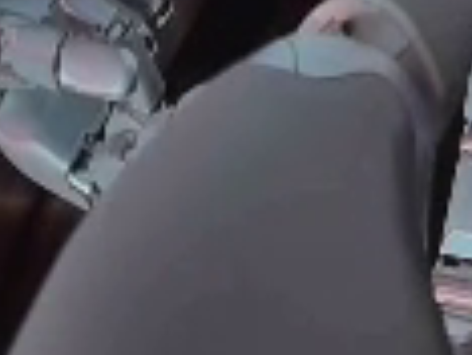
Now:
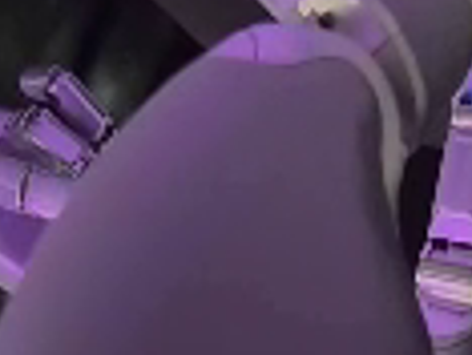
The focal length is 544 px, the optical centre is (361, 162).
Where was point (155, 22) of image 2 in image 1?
out of view
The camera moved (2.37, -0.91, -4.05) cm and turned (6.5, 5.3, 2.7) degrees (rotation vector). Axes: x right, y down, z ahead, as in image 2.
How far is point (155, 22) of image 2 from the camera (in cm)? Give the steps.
In image 1: out of view, so can't triangulate
Depth by eye: about 117.8 cm
